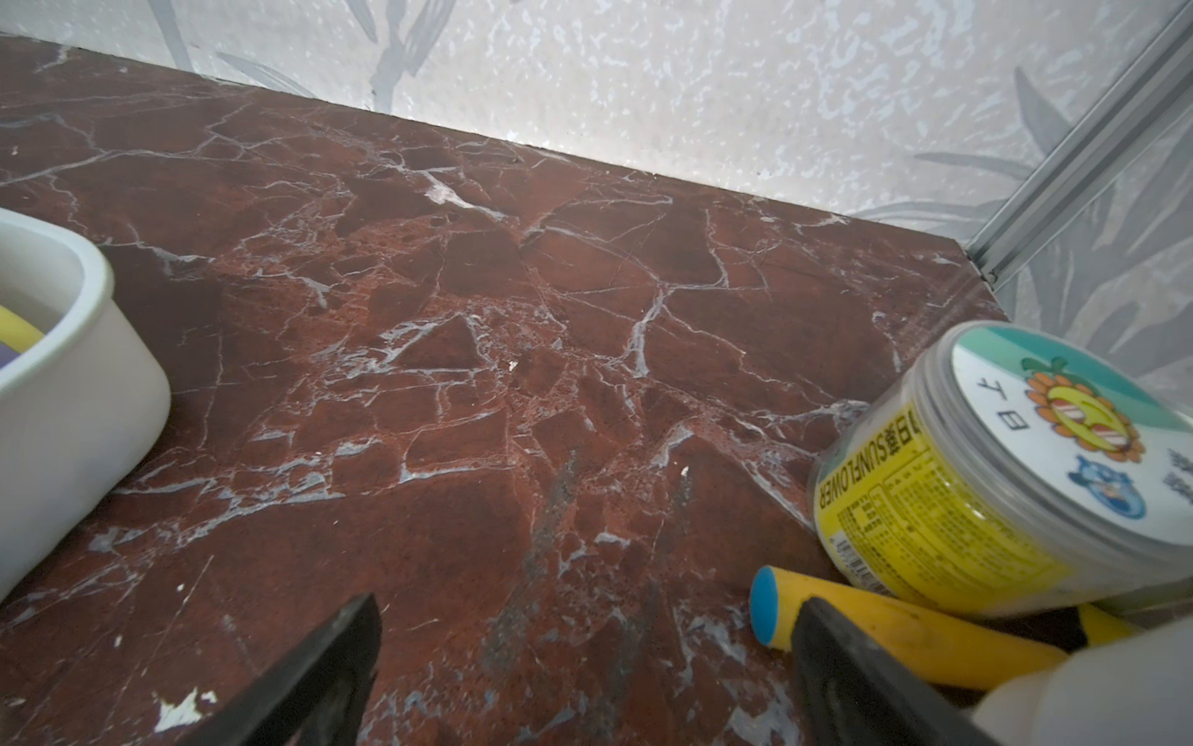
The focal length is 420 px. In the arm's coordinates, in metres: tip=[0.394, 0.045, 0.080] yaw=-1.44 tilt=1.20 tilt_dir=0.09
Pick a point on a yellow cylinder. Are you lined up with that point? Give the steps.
Yellow cylinder: pixel (950, 651)
Where the gripper would land, going straight down: (559, 673)
Offset right in the image ≈ 0.132 m
Offset up in the image ≈ 0.006 m
Image right, in the arm's axes = (cos(yaw), sin(yaw)) = (cos(-1.44), sin(-1.44)) = (0.130, -0.991)
Image up, in the arm's axes = (-sin(yaw), cos(yaw)) = (0.991, 0.130)
Move = offset right × image right + offset up × image up = 0.132 × (0.130, -0.991) + 0.006 × (0.991, 0.130) = (0.023, -0.130) m
New position = tip + move = (0.394, 0.045) + (0.023, -0.130) = (0.417, -0.085) m
Length of the move = √(0.023² + (-0.130)²) = 0.132 m
Lined up (within 0.02 m)? 0.132 ≥ 0.02, so no
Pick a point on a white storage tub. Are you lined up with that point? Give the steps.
White storage tub: pixel (84, 390)
Where the gripper would land, going straight down: (559, 673)
Offset right in the image ≈ -0.166 m
Offset up in the image ≈ 0.062 m
Image right, in the arm's axes = (cos(yaw), sin(yaw)) = (cos(-1.44), sin(-1.44)) = (0.130, -0.991)
Image up, in the arm's axes = (-sin(yaw), cos(yaw)) = (0.991, 0.130)
Move = offset right × image right + offset up × image up = -0.166 × (0.130, -0.991) + 0.062 × (0.991, 0.130) = (0.040, 0.173) m
New position = tip + move = (0.394, 0.045) + (0.040, 0.173) = (0.434, 0.218) m
Length of the move = √(0.040² + 0.173²) = 0.178 m
Lined up (within 0.02 m)? 0.178 ≥ 0.02, so no
